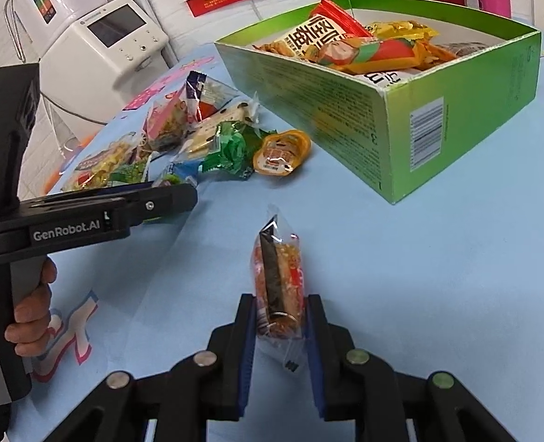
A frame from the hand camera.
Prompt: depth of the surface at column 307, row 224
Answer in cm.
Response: 15.9 cm

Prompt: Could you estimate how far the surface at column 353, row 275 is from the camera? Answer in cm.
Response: 13.1 cm

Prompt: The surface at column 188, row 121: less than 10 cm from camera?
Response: No

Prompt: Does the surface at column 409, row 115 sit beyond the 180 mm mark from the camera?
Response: No

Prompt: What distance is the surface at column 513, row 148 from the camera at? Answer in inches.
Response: 5.5 in

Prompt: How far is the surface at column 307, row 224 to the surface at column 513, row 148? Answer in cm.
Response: 15.7 cm

